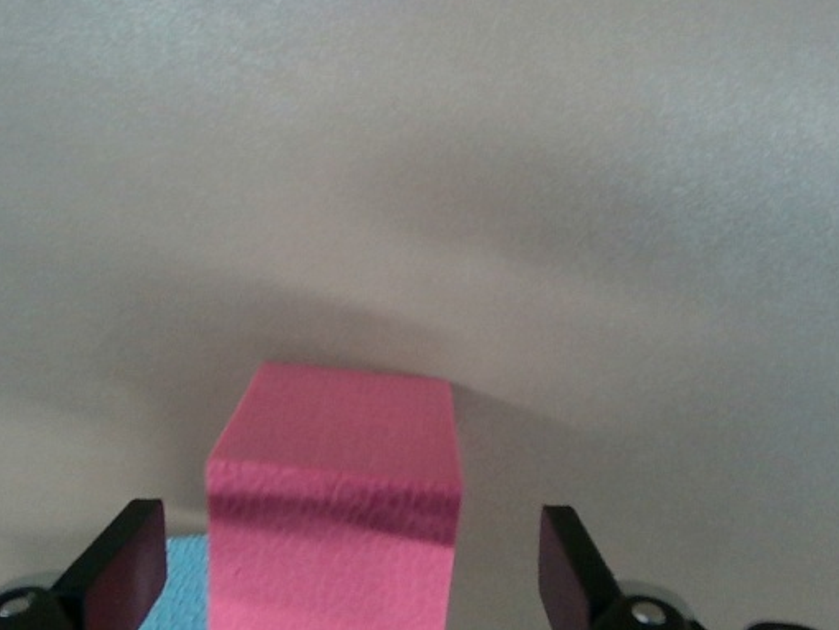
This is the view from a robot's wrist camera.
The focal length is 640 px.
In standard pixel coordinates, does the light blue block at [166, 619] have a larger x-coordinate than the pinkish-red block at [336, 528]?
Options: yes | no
no
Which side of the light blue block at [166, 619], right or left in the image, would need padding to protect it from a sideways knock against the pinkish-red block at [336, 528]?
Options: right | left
right
